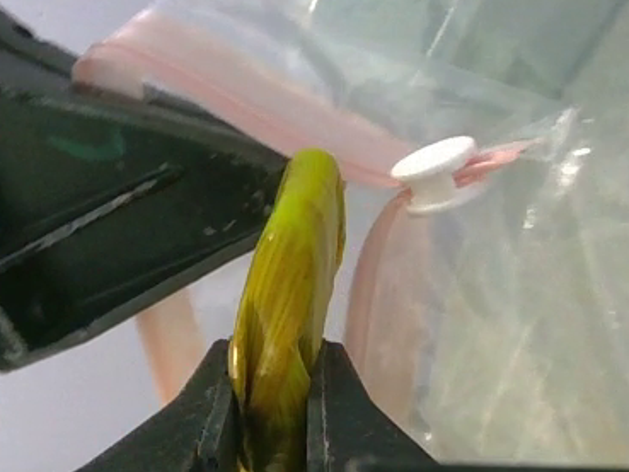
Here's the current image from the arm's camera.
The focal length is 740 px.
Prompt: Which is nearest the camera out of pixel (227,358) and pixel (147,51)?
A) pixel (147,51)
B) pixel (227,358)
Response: B) pixel (227,358)

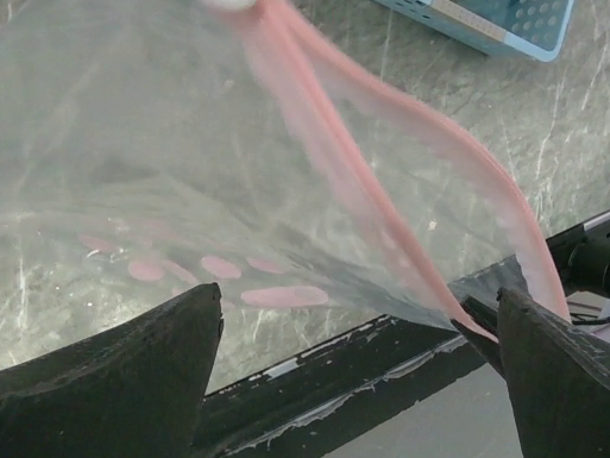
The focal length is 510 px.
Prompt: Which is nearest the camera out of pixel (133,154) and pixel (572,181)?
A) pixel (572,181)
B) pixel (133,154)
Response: B) pixel (133,154)

